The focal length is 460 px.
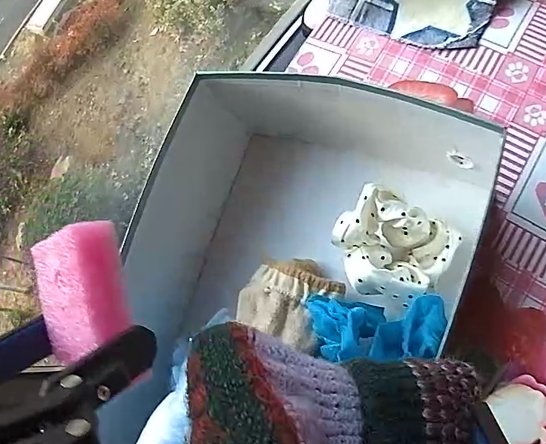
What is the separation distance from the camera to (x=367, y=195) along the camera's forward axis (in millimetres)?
260

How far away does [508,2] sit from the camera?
1.016 feet

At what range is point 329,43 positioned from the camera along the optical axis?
361 millimetres

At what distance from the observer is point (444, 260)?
0.27 m

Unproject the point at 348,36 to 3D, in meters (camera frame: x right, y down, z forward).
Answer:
(0.056, -0.154, 0.355)

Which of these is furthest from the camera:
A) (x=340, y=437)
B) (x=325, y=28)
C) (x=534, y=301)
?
(x=325, y=28)

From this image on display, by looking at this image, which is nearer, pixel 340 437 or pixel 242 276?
pixel 340 437

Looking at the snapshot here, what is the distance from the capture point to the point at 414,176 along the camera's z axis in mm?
296

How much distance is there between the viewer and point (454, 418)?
0.09 m

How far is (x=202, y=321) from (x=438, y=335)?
175 mm

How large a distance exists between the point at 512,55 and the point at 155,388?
0.36 m

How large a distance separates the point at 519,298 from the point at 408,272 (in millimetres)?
77

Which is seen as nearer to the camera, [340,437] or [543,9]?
[340,437]

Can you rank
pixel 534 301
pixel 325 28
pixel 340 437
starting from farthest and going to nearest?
pixel 325 28, pixel 534 301, pixel 340 437

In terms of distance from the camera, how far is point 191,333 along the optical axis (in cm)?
33.2

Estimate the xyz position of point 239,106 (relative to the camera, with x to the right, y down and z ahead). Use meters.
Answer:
(-0.025, -0.080, 0.311)

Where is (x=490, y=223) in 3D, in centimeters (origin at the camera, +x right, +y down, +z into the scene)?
(14.2, -0.2, 28.0)

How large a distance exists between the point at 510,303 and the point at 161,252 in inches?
9.03

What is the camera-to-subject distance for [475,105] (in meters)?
0.30

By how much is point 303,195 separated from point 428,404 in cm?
23.9

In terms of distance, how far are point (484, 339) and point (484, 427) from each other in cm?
19.6

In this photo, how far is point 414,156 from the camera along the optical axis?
280 millimetres
